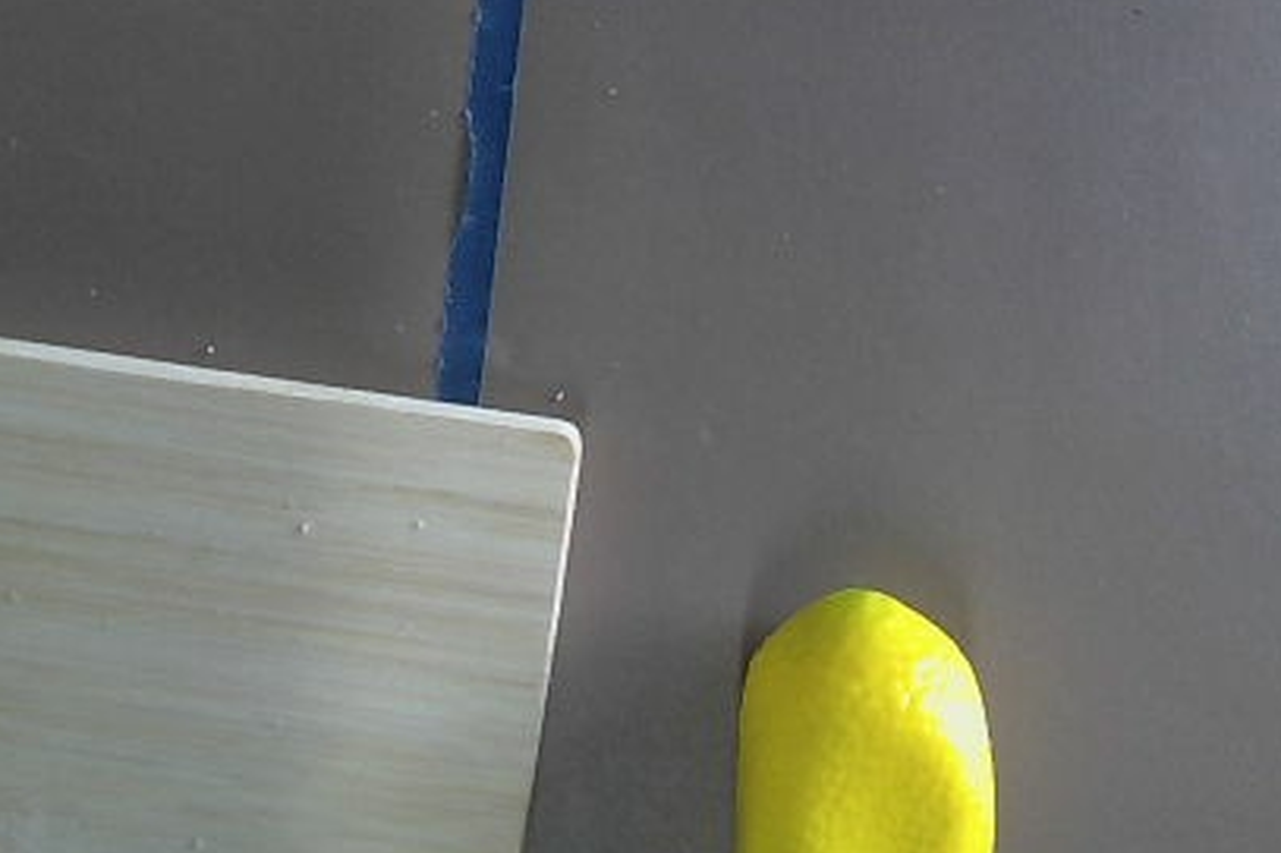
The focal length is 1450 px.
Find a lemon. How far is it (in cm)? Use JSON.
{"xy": [867, 779], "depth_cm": 29.1}
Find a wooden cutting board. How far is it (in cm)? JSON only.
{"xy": [118, 678], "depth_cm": 31.7}
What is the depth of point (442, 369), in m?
0.329
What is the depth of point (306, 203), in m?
0.326
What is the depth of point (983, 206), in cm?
33.1
